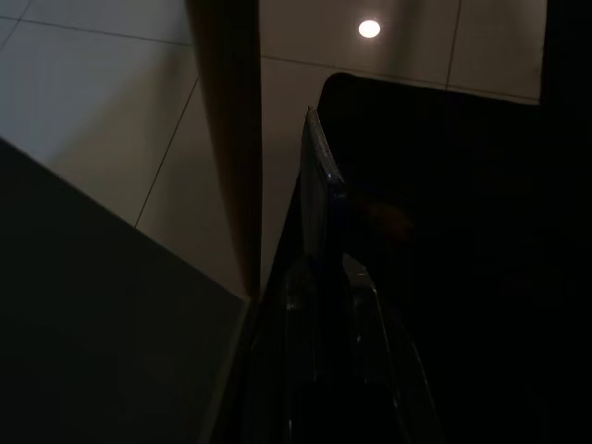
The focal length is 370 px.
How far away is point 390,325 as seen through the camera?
2.86 inches

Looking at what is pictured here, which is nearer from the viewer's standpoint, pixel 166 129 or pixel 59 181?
pixel 59 181

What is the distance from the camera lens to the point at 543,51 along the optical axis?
84.6 centimetres

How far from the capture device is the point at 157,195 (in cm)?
78.2

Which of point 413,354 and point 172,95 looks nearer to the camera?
point 413,354

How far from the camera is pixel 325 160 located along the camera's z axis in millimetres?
84

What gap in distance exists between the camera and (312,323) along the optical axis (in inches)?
2.91

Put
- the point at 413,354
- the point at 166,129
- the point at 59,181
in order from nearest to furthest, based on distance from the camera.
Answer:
the point at 413,354 → the point at 59,181 → the point at 166,129

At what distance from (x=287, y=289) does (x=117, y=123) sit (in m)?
0.89

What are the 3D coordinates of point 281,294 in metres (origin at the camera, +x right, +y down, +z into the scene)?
(-0.003, 0.016, 0.082)

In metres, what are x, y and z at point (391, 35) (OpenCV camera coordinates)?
(0.234, -0.458, 0.892)

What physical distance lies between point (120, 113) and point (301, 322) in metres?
0.91

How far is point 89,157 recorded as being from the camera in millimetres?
813

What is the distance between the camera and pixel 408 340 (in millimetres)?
71

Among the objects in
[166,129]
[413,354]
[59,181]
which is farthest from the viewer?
[166,129]

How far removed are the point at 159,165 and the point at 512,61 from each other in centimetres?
84.2

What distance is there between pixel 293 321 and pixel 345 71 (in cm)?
87.2

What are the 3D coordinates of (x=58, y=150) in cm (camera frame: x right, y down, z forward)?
(-53.0, -16.4, 82.0)

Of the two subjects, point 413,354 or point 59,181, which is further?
point 59,181

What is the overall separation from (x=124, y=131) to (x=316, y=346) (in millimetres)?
885

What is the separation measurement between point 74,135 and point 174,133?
231mm

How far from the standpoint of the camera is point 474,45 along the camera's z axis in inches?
34.38

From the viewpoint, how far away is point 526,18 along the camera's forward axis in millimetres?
897
